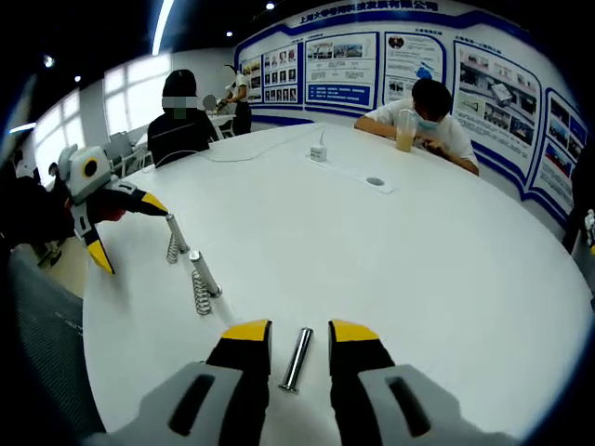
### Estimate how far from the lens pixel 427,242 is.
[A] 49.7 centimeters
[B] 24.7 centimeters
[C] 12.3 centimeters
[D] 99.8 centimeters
[B]

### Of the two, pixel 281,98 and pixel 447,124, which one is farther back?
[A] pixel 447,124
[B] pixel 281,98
[B]

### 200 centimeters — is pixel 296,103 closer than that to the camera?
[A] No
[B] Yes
[A]

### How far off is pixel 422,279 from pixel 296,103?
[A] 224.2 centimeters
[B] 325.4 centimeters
[B]

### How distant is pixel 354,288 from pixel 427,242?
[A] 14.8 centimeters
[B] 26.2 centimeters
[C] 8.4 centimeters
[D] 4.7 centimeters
[A]

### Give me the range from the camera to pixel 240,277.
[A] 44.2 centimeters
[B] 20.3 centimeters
[B]

